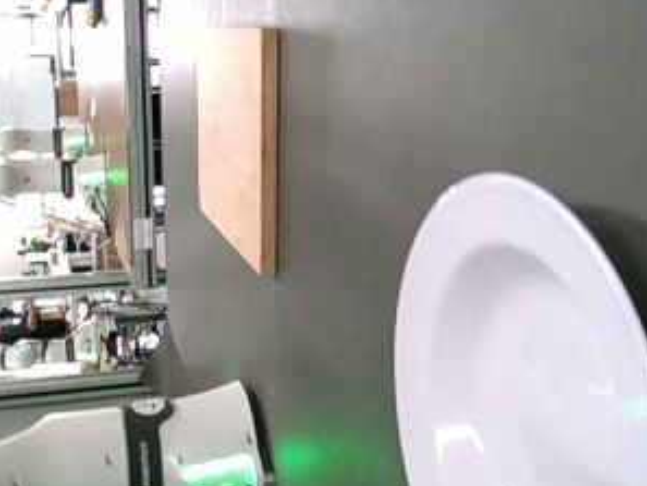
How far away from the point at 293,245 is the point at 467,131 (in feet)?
1.102

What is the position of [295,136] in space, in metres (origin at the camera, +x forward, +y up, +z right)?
(0.740, 0.093, -0.025)

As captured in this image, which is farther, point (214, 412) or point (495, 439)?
point (214, 412)

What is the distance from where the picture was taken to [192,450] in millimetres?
894

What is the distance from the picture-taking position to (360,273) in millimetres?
610

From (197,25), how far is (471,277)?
2.682ft

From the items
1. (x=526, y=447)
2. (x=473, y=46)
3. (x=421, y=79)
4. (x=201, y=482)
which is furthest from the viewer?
(x=201, y=482)

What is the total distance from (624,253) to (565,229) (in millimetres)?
41

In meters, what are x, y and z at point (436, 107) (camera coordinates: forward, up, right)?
(0.483, 0.076, 0.064)

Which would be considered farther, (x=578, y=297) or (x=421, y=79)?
(x=421, y=79)

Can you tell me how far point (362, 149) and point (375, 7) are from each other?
0.318 ft

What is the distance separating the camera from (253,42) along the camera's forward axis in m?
0.805

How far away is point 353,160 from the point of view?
611 mm

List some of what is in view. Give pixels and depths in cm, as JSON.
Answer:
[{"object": "plate", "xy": [539, 397], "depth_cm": 38.6}]

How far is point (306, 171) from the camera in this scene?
71.8 cm

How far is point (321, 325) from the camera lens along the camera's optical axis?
0.704 metres

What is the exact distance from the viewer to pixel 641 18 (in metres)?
0.323

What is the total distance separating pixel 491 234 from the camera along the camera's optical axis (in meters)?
0.377
